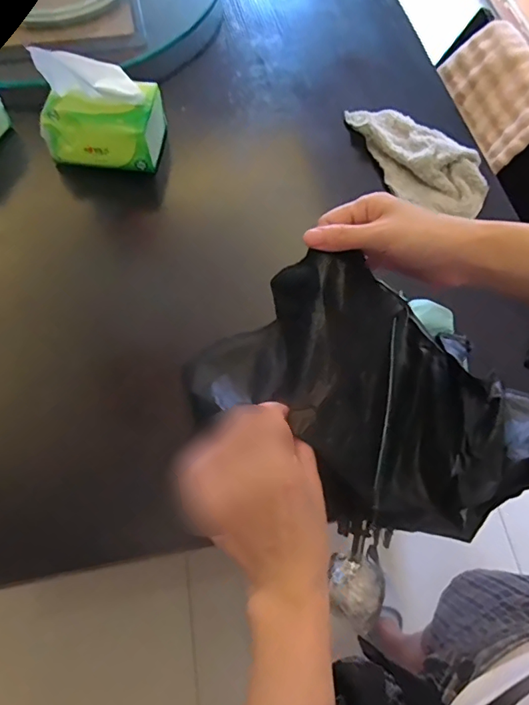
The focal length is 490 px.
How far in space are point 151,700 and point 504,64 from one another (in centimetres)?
185.6

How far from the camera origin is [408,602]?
44.46 inches

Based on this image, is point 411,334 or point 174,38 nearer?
point 411,334

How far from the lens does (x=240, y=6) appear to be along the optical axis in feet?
2.759

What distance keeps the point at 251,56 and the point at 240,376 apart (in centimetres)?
58.2

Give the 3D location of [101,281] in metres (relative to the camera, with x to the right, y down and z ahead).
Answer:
(-0.256, -0.112, 0.766)

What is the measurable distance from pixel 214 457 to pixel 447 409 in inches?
8.05

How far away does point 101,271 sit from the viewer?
2.492 ft

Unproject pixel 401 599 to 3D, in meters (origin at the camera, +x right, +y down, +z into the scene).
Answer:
(0.319, 0.574, 1.131)

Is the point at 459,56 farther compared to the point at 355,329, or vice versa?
the point at 459,56

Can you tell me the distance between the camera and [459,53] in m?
0.866

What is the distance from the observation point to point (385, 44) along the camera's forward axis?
810 millimetres

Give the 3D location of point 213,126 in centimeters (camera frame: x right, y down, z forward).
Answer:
(-7.5, -33.1, 71.1)

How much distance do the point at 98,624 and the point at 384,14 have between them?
1.804 m

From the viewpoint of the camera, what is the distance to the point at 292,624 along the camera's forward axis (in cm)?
27.6

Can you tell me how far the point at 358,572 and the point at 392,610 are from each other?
0.847 metres

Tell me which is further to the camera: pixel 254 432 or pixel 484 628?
pixel 484 628

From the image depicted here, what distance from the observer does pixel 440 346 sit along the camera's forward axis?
432mm

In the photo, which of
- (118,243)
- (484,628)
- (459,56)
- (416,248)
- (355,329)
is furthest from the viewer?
(459,56)

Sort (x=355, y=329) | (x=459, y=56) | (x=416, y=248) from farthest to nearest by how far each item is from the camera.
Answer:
(x=459, y=56)
(x=355, y=329)
(x=416, y=248)

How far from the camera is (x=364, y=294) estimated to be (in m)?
0.381

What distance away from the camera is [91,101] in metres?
0.591

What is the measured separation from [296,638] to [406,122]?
67.0 cm
